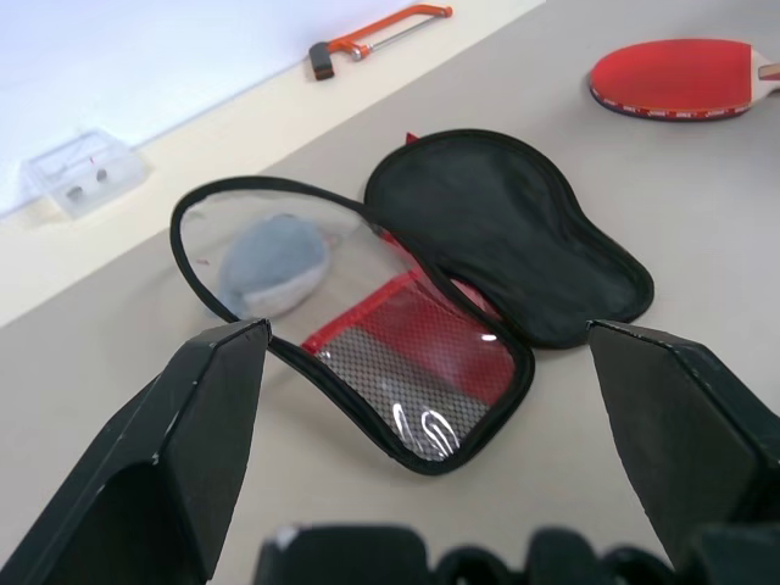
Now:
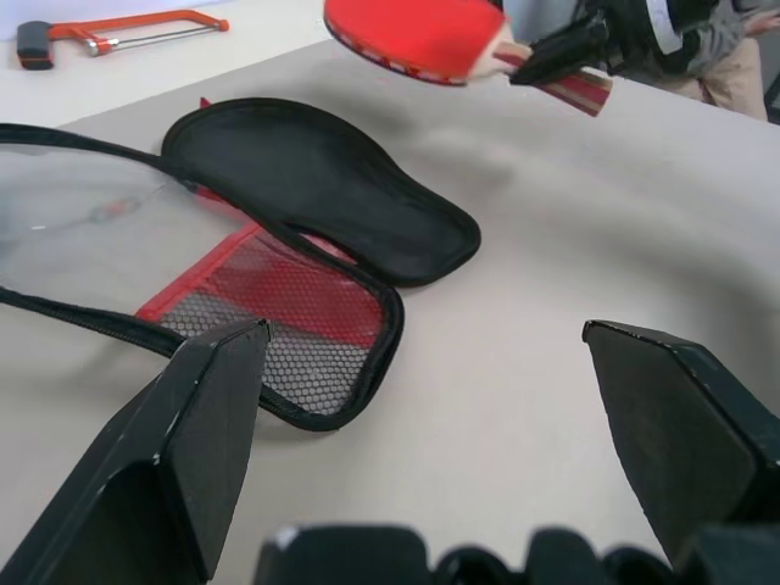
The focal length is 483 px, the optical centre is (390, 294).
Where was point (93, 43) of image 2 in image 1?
[357, 51]
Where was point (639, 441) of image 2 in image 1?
on the gripper
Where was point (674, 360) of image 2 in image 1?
on the gripper
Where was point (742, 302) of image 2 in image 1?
out of view
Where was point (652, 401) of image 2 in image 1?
on the gripper
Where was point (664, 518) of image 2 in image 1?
on the gripper
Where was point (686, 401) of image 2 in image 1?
on the gripper
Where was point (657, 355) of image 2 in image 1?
on the gripper
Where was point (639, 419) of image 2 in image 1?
on the gripper
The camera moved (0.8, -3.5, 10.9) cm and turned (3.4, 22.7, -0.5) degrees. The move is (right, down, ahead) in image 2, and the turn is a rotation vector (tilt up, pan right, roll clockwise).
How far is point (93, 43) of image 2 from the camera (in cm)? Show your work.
Match in image 1: (357, 51)
Lens distortion: small
Corrected for the turn = (357, 51) rotated by (-3.4, -22.7, 0.5) degrees = (155, 60)
Shift in x = 155 − 93 = 62 px
Pixels from centre = 155 − 390 = -235 px
Depth = (focal length × move right − pixels from centre × move ahead) / shift = (483 × 0.8 − (-235) × 10.9) / 62 = (386.4 − (-2561.5)) / 62 = 2947.9 / 62 = 47.5 cm
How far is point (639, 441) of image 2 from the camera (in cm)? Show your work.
Match in image 1: it moves with the camera, so can't triangulate
Depth by eye ≈ 8.2 cm
